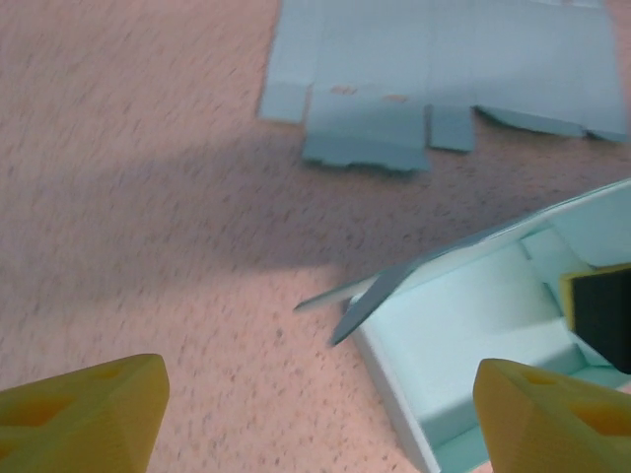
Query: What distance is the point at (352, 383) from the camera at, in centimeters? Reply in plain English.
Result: The estimated depth of the point at (352, 383) from the camera is 25.4 cm.
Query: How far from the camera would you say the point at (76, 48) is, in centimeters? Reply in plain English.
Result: Looking through the camera, the point at (76, 48) is about 32.3 cm away.
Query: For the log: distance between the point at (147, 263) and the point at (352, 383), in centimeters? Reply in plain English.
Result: The direct distance between the point at (147, 263) and the point at (352, 383) works out to 16.4 cm.
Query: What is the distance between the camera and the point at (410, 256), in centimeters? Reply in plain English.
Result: The point at (410, 256) lies at roughly 28.5 cm from the camera.
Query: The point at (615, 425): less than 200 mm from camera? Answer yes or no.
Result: Yes
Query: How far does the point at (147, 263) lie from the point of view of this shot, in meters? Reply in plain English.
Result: The estimated depth of the point at (147, 263) from the camera is 0.269 m.
